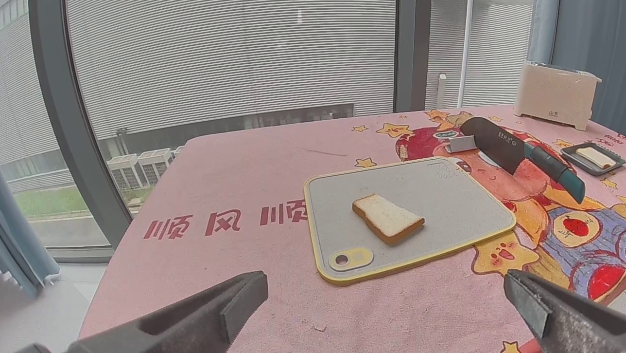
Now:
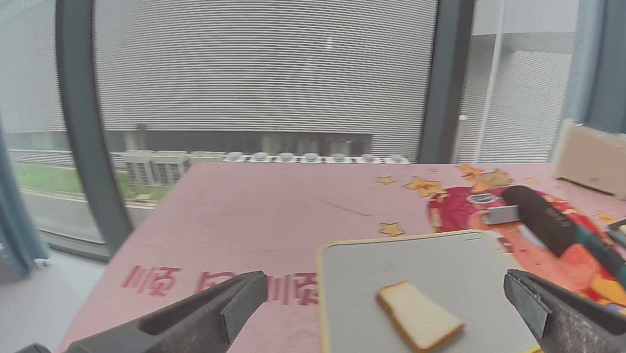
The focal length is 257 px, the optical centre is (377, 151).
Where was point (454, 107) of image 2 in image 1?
[422, 65]
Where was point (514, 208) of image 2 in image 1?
[471, 137]
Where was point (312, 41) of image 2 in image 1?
[282, 16]
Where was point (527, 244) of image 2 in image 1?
[483, 165]
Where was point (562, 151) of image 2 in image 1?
[522, 90]
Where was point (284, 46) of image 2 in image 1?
[254, 23]
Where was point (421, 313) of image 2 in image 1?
[388, 214]
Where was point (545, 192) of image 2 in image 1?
[506, 126]
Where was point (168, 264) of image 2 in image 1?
[181, 214]
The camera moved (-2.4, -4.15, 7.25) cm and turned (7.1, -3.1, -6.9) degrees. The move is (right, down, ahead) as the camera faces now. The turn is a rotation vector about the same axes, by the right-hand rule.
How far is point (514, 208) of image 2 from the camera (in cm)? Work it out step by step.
Same point in image 1: (471, 137)
Lens distortion: too large to triangulate
Estimated depth: about 41.5 cm
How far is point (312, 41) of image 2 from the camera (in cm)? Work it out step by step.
Same point in image 1: (282, 16)
Lens distortion: too large to triangulate
Estimated depth: about 82.1 cm
